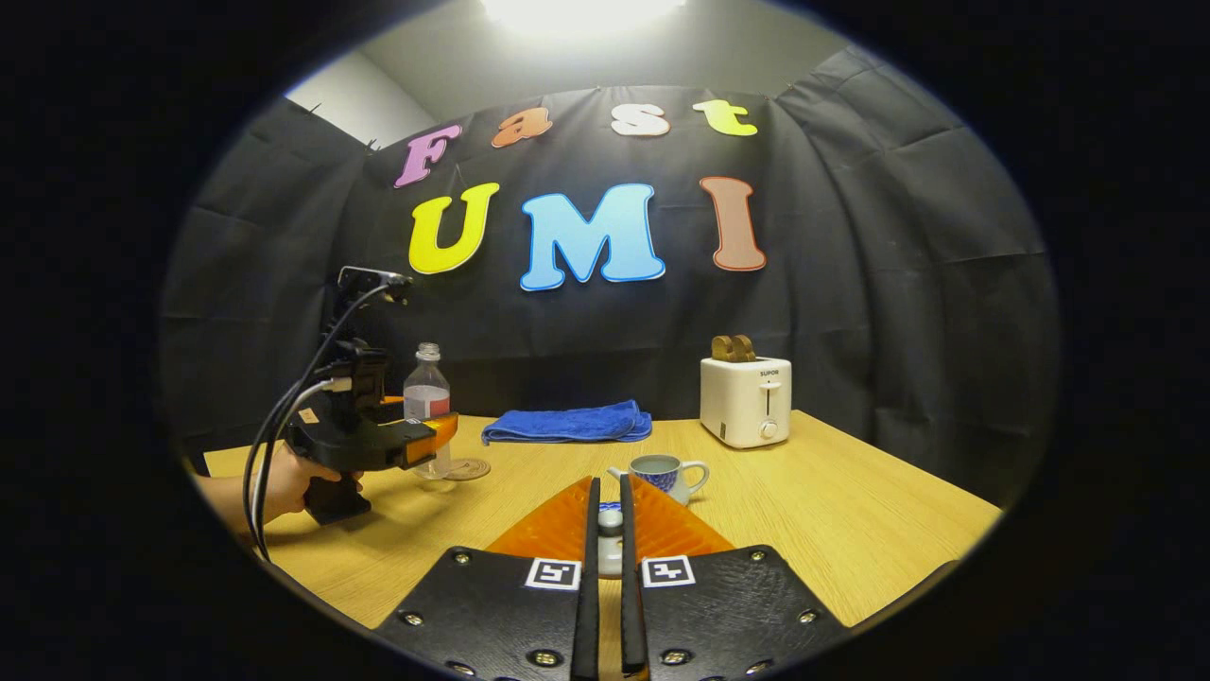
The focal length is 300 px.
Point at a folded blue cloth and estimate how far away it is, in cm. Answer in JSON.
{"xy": [567, 423], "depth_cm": 60.4}
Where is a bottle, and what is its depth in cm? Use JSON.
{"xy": [427, 392], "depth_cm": 29.6}
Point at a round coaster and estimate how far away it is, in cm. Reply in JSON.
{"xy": [466, 469], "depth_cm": 40.6}
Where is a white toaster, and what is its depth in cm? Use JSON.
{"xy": [747, 402], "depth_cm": 44.2}
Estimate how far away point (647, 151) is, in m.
0.713
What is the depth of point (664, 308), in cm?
68.7
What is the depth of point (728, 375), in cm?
47.1
